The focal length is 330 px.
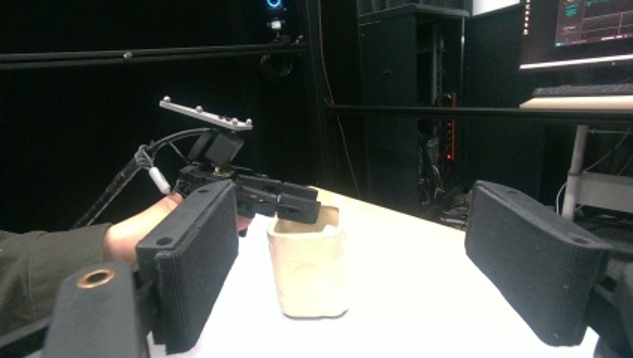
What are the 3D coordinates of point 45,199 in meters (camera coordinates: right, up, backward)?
(-0.814, -0.061, -0.967)

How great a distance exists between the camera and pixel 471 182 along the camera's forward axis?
212.7 centimetres

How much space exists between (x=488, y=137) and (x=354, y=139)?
0.858m

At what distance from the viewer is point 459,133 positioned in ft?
6.891

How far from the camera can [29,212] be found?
0.948m

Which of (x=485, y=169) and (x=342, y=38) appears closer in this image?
(x=342, y=38)

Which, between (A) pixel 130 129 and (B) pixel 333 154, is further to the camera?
(B) pixel 333 154

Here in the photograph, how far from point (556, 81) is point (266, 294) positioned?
1.850 meters

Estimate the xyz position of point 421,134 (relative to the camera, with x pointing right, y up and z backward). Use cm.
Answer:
(65.8, 27.4, -202.9)

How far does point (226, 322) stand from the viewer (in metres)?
0.364

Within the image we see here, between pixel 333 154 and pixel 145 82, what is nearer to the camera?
pixel 145 82

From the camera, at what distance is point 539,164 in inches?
61.27

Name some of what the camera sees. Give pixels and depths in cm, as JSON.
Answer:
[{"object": "cup", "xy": [311, 272], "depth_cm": 33.1}, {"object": "monitor", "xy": [580, 29], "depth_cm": 124.2}]

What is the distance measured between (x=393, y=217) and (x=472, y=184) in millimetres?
1746

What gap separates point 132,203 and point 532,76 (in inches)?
76.72

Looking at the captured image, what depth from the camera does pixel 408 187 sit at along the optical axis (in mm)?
1749

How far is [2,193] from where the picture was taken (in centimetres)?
90.9

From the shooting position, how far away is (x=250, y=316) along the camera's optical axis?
0.370 metres
